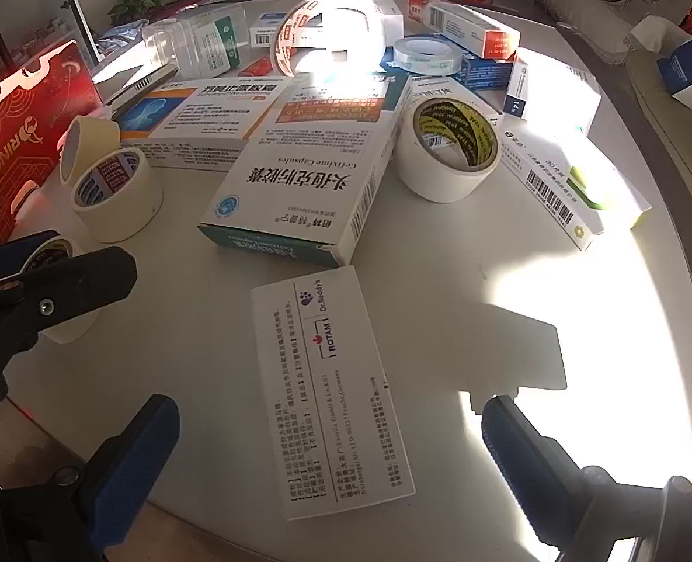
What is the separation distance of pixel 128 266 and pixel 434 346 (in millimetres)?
114

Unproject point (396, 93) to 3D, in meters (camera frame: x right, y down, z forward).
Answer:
(0.025, -0.091, 0.156)

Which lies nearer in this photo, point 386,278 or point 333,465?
point 333,465

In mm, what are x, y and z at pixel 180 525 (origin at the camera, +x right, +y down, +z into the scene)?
(-60, 90, 99)

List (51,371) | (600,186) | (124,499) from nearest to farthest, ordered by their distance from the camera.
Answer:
1. (124,499)
2. (51,371)
3. (600,186)

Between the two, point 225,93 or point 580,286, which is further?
point 225,93

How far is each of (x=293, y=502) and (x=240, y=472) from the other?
0.083 ft

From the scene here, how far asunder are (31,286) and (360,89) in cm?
16.3

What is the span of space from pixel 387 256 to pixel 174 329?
9.9 centimetres

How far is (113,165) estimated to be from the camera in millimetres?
170

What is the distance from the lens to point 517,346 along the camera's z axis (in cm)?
13.3

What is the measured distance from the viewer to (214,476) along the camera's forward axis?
111 mm

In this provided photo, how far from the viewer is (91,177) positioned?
0.163m

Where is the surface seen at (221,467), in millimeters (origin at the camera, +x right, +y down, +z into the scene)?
(-45, 68, 113)

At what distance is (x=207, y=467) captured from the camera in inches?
4.43

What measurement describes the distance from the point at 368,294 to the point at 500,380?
64 millimetres

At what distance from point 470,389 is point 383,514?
56mm

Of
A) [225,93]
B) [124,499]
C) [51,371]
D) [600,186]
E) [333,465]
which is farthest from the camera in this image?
[225,93]

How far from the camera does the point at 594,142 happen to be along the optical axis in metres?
0.203

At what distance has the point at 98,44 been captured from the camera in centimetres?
120.9

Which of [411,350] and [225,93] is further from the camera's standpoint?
[225,93]

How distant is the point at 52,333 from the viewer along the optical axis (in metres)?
0.126

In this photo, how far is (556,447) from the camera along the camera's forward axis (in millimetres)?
72
